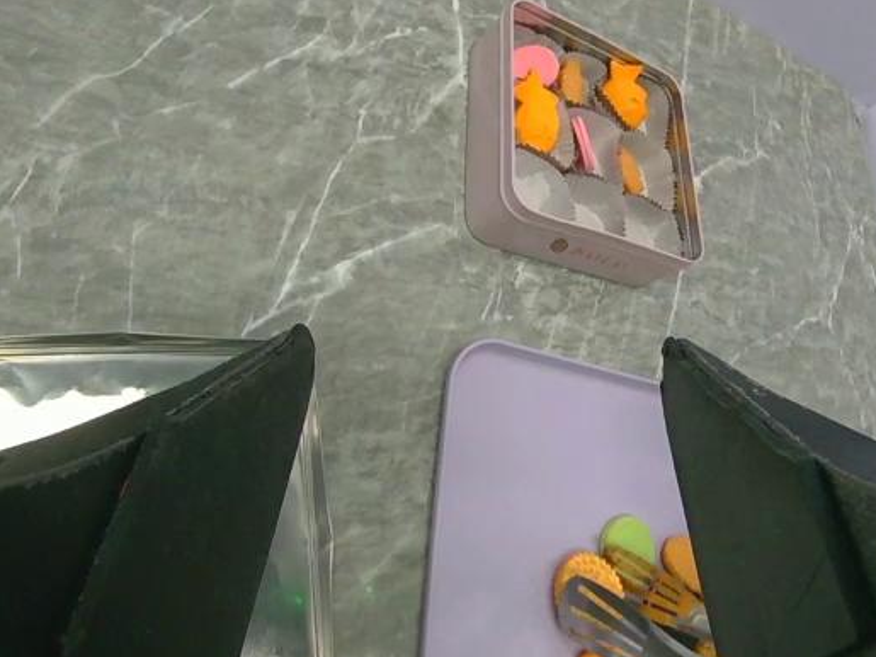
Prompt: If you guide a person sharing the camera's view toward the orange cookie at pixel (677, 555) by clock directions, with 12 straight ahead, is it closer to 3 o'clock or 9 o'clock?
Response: 3 o'clock

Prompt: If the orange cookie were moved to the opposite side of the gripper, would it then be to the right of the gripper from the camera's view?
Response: no

